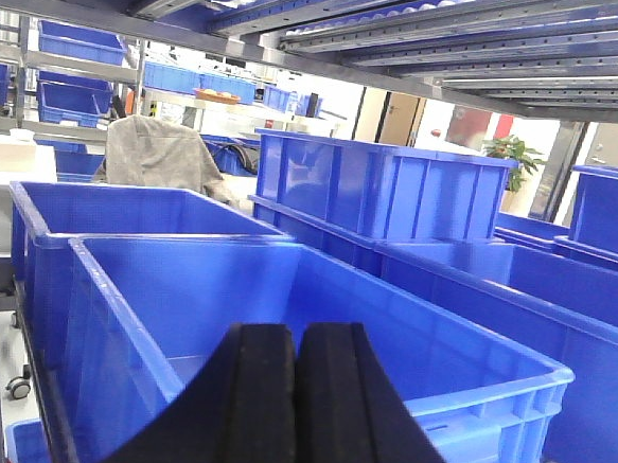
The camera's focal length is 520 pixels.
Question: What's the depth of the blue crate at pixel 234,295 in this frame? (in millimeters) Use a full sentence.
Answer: The blue crate at pixel 234,295 lies at roughly 694 mm from the camera.

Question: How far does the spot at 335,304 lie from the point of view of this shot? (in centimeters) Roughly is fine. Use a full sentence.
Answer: Along the camera's viewing axis, the spot at 335,304 is 64 cm out.

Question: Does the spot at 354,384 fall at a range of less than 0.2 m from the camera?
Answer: Yep.

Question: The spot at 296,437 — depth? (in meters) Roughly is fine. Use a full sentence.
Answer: From the viewpoint of this photo, the spot at 296,437 is 0.08 m away.

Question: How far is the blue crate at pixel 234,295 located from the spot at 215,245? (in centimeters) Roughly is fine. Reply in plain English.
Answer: Straight-line distance, the blue crate at pixel 234,295 to the spot at 215,245: 8 cm.

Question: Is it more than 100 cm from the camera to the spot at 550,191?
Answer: Yep.

